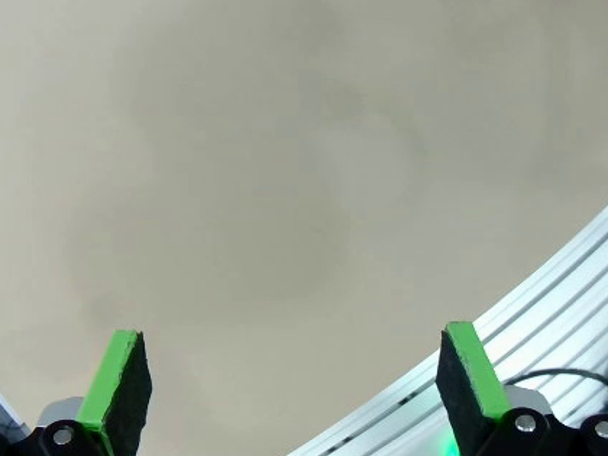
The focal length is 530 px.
the surface at x=200, y=236 depth (from camera) (inches): 15
the surface at x=301, y=397 depth from viewpoint (inches): 16
the surface at x=458, y=233 distance from viewpoint (inches): 15
the surface at x=581, y=216 distance from viewpoint (inches): 14
depth at the surface at x=365, y=251 (inches): 15
range the surface at x=581, y=216 to the surface at x=487, y=20 (inches): 6
distance from the surface at x=301, y=397 to the surface at x=200, y=236 (inches): 6
